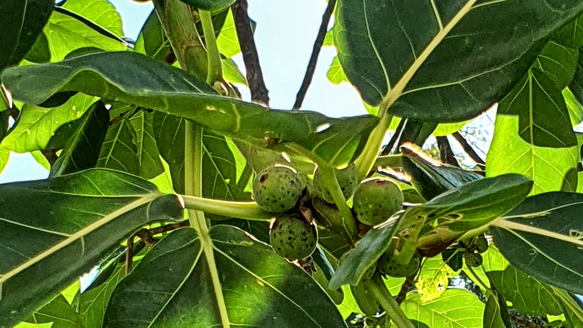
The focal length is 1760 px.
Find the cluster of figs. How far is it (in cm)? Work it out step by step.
Pixel: (318, 204)
Endpoints: (262, 209), (401, 196)
Size in the image = √((401 - 262)² + (209 - 196)²) = 140 px
Physical size ≈ 4.1 cm
Distance from the camera = focal length · physical size / size in the image = 1760 · 4.1 / 140 = 51.5 cm
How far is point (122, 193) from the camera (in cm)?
50.7
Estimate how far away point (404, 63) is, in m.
0.514
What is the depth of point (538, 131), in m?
0.804
